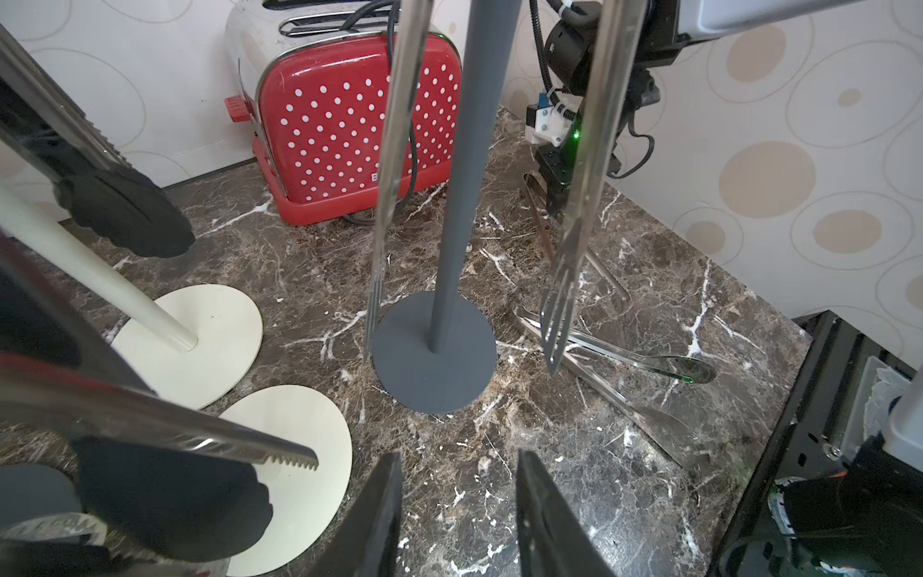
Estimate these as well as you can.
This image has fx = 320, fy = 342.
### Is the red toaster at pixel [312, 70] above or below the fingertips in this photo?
above

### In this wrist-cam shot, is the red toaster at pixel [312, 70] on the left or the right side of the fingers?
left

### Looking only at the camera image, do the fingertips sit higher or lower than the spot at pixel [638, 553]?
higher

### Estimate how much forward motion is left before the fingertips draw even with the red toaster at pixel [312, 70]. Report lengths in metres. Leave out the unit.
0.304

